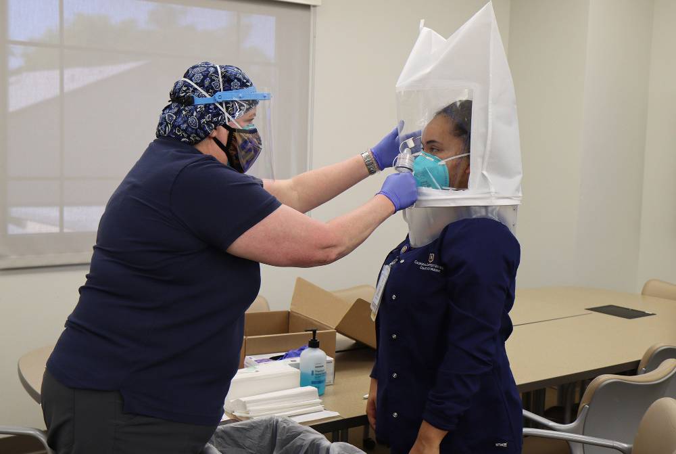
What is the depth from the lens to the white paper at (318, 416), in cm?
188.2
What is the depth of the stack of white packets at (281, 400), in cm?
190.2
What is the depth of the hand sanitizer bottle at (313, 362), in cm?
205.3
